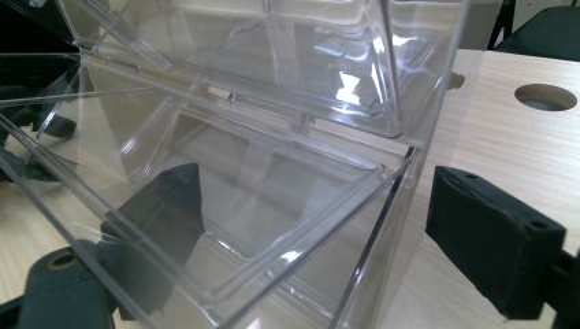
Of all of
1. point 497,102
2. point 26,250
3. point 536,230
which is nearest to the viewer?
point 536,230

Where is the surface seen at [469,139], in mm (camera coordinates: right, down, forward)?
(168, -23, 276)

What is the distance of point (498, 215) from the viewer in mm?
70

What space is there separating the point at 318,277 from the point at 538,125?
9.87 inches

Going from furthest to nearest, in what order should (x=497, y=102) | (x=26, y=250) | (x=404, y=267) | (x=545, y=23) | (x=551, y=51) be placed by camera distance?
(x=545, y=23) → (x=551, y=51) → (x=497, y=102) → (x=26, y=250) → (x=404, y=267)

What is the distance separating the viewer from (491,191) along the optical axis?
7.7cm

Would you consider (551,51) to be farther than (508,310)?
Yes

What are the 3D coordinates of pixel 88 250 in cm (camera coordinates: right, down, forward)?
(-4.5, 1.9, 6.5)

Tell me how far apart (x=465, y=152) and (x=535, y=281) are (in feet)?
0.740

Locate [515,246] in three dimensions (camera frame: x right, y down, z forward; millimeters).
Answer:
(51, 18, 66)

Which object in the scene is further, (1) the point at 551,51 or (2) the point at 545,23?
(2) the point at 545,23

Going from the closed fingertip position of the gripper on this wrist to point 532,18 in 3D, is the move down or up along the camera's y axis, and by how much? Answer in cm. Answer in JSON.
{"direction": "up", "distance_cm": 48.0}

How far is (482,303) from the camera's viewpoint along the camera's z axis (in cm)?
17.8

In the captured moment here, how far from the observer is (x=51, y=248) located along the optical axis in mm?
260

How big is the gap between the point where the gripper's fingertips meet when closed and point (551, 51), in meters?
1.028

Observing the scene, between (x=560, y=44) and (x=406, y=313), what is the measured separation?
3.345 feet

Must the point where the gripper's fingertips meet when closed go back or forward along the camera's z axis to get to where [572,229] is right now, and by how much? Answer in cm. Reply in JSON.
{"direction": "forward", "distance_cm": 8.9}

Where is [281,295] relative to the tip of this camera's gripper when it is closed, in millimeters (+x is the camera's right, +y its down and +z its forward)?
(-15, 82, 88)

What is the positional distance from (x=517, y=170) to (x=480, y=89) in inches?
4.89

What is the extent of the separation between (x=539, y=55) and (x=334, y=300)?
0.962 metres

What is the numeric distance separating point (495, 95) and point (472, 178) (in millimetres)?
299

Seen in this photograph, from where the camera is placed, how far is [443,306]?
0.180m

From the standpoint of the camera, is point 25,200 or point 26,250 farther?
point 25,200

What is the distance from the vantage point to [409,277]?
0.640 feet

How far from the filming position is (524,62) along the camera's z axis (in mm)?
354

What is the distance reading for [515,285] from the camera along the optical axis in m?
0.067

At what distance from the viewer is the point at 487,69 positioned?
13.94 inches
